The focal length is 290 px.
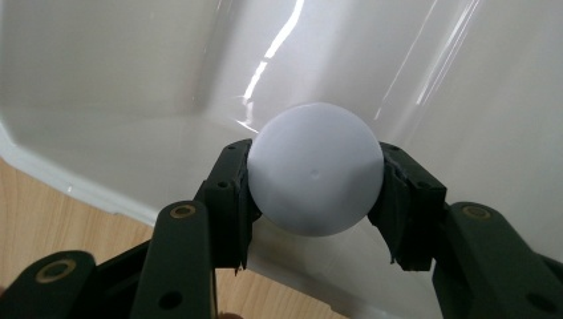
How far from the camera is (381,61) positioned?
0.185 meters

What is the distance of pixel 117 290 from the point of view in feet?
0.211

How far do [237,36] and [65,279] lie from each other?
174 millimetres

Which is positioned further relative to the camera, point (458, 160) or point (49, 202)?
point (49, 202)

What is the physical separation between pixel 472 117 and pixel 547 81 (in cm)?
4.6

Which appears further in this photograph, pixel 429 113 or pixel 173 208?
pixel 429 113

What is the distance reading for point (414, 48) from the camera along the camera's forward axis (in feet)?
0.594

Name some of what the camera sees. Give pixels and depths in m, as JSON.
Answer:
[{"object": "white ball", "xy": [316, 176], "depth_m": 0.090}]

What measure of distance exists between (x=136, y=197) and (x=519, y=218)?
9.37 inches

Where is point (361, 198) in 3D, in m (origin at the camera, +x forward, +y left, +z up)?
(0.091, -0.025, -0.012)

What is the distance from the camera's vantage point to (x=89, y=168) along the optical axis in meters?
0.095

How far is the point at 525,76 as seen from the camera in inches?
6.97

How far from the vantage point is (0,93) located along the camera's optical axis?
8.7 cm

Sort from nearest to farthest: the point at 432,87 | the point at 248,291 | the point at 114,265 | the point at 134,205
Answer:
the point at 114,265, the point at 134,205, the point at 432,87, the point at 248,291

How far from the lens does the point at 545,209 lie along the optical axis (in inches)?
7.64

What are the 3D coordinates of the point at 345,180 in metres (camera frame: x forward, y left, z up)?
(0.090, -0.020, -0.006)

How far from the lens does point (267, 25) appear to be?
189 mm

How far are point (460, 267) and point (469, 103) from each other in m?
0.156
